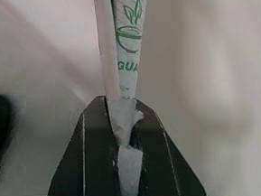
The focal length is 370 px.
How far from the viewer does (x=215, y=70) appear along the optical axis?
21.9cm

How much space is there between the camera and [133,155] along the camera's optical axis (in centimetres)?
7.6

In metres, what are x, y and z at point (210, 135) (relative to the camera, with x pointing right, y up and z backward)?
(0.045, -0.021, -0.222)

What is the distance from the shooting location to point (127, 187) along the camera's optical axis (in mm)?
74

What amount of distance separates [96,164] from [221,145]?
6.32 inches

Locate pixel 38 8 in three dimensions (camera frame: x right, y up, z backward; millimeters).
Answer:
(-59, 57, -225)

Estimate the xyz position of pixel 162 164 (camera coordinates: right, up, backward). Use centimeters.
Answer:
(0.6, -1.3, -7.6)

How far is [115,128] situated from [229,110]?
152 millimetres

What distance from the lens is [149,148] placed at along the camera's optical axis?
78mm

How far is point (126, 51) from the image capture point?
0.252 ft

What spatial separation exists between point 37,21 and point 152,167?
0.18m

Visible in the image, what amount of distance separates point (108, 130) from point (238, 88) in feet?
0.51

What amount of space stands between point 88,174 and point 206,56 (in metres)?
0.16

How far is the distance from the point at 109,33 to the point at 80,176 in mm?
29

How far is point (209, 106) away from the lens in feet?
0.72

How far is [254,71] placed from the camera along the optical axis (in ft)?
0.71

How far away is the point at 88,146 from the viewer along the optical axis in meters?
0.08

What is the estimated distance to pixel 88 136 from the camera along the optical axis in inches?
3.07
